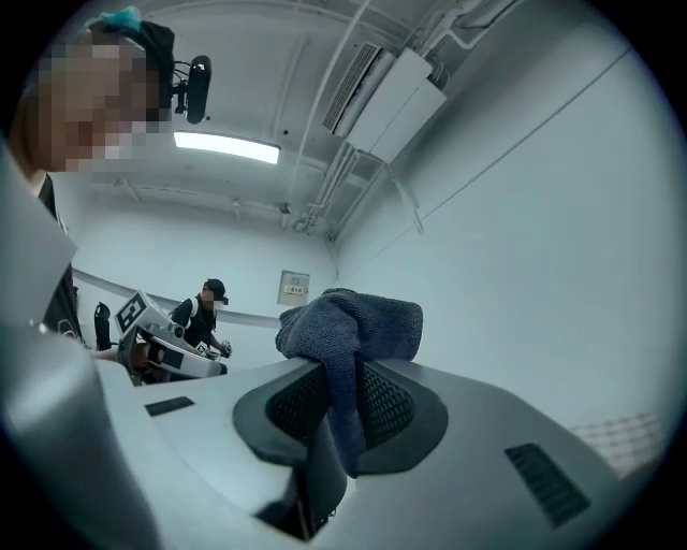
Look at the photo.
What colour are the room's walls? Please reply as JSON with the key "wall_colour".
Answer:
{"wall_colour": "white"}
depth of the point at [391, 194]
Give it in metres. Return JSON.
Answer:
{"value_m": 1.72}
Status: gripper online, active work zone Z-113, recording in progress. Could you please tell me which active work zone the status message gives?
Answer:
The active work zone is Z-113.
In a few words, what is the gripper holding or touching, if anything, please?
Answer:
A dark blue cloth
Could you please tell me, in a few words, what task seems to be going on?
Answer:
Picking up or moving a cloth
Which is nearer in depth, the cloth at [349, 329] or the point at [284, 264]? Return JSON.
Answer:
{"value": "cloth at [349, 329]"}
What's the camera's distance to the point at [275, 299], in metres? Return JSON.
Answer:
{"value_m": 2.35}
